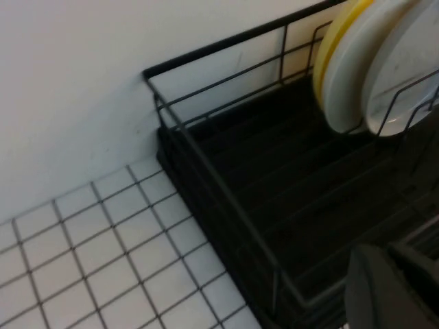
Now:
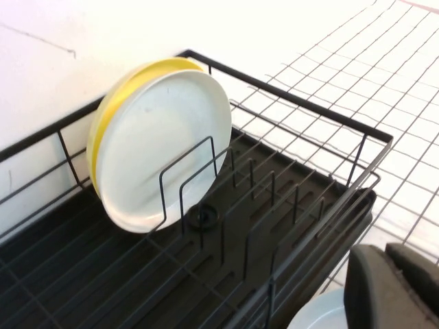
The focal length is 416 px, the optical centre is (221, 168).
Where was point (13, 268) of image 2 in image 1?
[226, 136]
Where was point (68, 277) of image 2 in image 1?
[270, 153]
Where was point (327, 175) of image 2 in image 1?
out of view
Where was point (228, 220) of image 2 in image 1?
[419, 139]
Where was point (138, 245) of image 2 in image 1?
[332, 141]
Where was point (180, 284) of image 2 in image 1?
[369, 181]
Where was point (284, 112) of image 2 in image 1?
out of view
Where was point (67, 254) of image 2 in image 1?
[269, 136]
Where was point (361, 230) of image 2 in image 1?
out of view
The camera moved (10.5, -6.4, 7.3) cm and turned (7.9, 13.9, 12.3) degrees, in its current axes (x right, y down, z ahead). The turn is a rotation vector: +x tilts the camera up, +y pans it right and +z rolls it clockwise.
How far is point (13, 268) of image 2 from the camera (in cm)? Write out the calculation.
In image 1: (226, 136)
Lens distortion: small
Corrected for the turn = (226, 136) rotated by (-7.9, -13.9, -12.3) degrees = (123, 204)
Shift in x = 123 - 13 = 110 px
Pixels from centre = 123 - 221 = -98 px
Depth = (focal length * move right - pixels from centre * move ahead) / shift = (416 * 10.5 - (-98) * 7.3) / 110 = (4368 - (-715.4)) / 110 = 5083.4 / 110 = 46.2 cm
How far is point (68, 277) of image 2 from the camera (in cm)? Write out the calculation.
In image 1: (270, 153)
Lens distortion: small
Corrected for the turn = (270, 153) rotated by (-7.9, -13.9, -12.3) degrees = (171, 211)
Shift in x = 171 - 68 = 103 px
Pixels from centre = 171 - 221 = -50 px
Depth = (focal length * move right - pixels from centre * move ahead) / shift = (416 * 10.5 - (-50) * 7.3) / 103 = (4368 - (-365)) / 103 = 4733 / 103 = 46.0 cm
